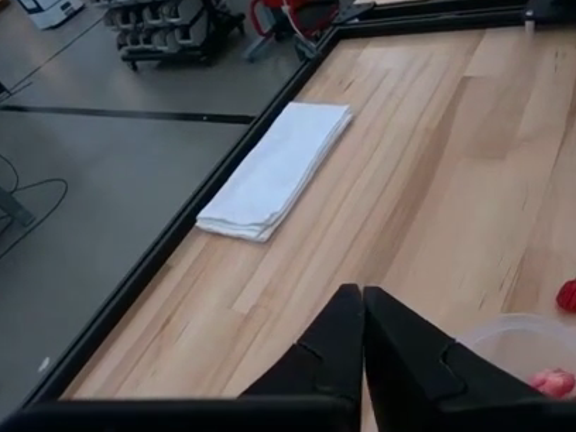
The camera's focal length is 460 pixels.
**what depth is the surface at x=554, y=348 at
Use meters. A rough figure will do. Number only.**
0.33

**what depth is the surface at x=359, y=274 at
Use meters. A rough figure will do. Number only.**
0.44

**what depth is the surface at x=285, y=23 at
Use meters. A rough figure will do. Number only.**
2.97

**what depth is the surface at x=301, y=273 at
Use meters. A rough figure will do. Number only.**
0.47

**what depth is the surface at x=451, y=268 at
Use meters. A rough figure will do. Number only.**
0.41

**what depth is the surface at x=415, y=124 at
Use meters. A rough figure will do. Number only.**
0.57

